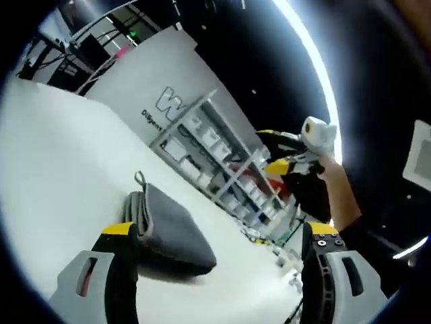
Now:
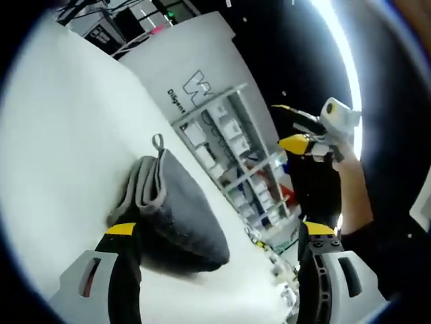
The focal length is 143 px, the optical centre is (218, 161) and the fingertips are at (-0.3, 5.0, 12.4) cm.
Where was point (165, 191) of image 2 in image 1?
[152, 221]
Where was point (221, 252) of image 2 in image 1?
[208, 258]
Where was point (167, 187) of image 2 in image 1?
[153, 217]
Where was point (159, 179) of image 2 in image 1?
[147, 213]
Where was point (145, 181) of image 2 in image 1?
[137, 216]
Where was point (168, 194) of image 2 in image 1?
[154, 223]
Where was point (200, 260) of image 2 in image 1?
[191, 266]
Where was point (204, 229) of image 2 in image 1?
[190, 244]
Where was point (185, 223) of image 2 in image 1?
[173, 242]
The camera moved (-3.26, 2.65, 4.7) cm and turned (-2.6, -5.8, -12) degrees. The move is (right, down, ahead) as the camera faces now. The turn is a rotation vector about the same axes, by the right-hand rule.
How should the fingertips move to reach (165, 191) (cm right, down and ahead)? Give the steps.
In image 1: (152, 221)
Lens distortion: too large to triangulate
Estimated depth: about 12.7 cm
Right of the camera: about -5.0 cm
Down from the camera: about 2.8 cm
From the fingertips = (right, down, depth) - fingertips = (-5.0, 2.8, 12.7) - (-0.3, 5.0, 12.4) = (-4.7, -2.2, 0.3) cm
Between the fingers? no
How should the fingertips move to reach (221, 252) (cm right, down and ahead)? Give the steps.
In image 1: (208, 258)
Lens distortion: too large to triangulate
Estimated depth: about 16.1 cm
Right of the camera: about 0.5 cm
Down from the camera: about 12.0 cm
From the fingertips = (right, down, depth) - fingertips = (0.5, 12.0, 16.1) - (-0.3, 5.0, 12.4) = (0.8, 7.0, 3.7) cm
Between the fingers? no
